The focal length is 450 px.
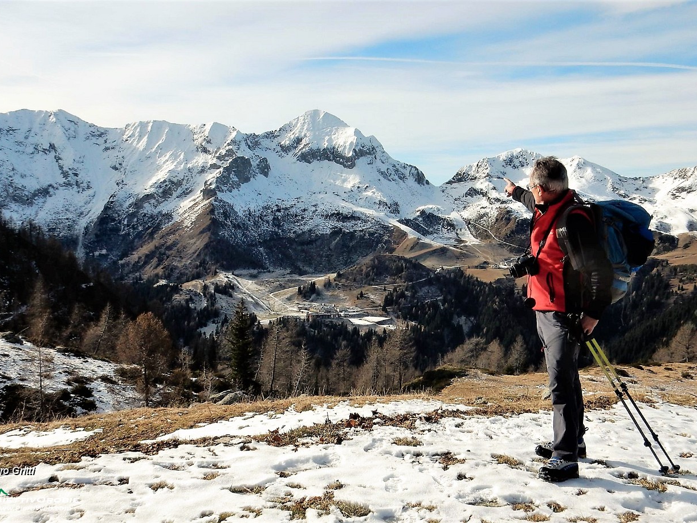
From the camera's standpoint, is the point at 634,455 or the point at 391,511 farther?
the point at 634,455

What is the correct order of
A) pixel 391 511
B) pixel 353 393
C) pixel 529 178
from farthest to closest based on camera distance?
pixel 353 393 → pixel 529 178 → pixel 391 511

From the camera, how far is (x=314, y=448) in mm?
8112

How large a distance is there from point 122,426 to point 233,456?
15.0ft

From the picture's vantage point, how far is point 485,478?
656 cm

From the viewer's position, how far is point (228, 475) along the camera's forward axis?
6.73m

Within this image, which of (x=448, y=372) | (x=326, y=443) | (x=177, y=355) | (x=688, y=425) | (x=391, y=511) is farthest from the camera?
(x=177, y=355)

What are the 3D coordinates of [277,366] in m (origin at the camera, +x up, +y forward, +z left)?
(-16.35, 70.06, 11.12)

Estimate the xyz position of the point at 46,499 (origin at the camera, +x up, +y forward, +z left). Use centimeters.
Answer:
(-309, 578, 393)

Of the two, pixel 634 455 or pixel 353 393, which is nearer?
pixel 634 455

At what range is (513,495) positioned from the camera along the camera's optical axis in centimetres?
604

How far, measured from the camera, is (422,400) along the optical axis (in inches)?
510

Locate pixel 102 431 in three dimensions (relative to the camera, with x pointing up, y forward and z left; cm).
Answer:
(-389, 1020, 563)

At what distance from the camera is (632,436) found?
29.2 ft

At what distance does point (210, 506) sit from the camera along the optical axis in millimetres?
5666

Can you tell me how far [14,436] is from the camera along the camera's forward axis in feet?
33.6

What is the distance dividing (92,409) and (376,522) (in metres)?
31.6

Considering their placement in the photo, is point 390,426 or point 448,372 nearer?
point 390,426

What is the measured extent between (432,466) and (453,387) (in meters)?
38.4

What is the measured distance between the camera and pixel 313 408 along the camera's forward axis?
1155 cm

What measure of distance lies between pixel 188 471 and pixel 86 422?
20.9ft

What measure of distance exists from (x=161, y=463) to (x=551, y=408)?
31.0 ft

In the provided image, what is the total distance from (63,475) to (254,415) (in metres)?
4.97
